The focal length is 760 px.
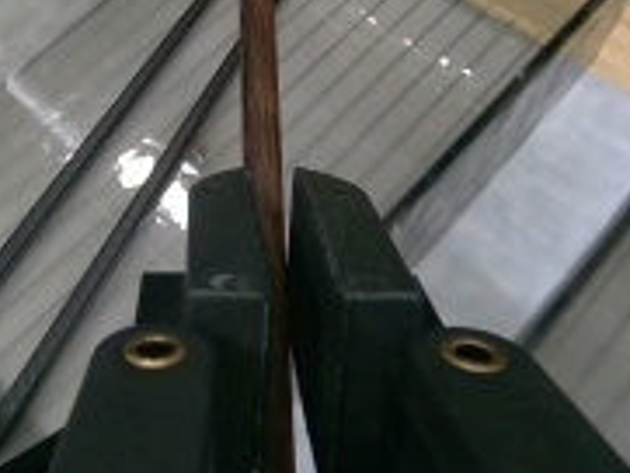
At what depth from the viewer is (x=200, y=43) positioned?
10.41 inches

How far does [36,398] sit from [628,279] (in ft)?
0.57

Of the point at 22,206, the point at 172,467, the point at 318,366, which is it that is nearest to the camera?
the point at 172,467

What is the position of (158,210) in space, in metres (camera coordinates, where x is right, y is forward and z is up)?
(-0.050, 0.237, 0.008)

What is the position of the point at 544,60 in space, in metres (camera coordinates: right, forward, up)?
(0.051, 0.177, 0.040)

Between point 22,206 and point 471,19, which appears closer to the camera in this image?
point 22,206

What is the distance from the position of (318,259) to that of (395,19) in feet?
0.69

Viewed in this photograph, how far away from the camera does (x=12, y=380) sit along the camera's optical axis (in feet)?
0.69

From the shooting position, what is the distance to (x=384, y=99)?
0.26 metres

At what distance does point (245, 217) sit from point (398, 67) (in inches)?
7.51

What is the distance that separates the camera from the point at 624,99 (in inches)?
10.40

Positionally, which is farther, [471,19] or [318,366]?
[471,19]

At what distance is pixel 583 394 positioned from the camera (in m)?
0.22

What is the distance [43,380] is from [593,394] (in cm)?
15.2

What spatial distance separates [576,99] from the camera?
0.26 meters

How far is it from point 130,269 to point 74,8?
0.10 m

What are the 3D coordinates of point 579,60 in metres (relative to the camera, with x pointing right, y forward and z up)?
(0.078, 0.238, 0.053)

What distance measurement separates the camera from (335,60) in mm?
265

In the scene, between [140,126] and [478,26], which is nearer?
[140,126]

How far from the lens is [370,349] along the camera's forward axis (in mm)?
74

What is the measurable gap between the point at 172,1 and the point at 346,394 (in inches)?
9.01

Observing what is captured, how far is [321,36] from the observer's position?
26.9cm

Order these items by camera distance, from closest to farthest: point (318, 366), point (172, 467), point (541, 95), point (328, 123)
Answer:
point (172, 467)
point (318, 366)
point (541, 95)
point (328, 123)
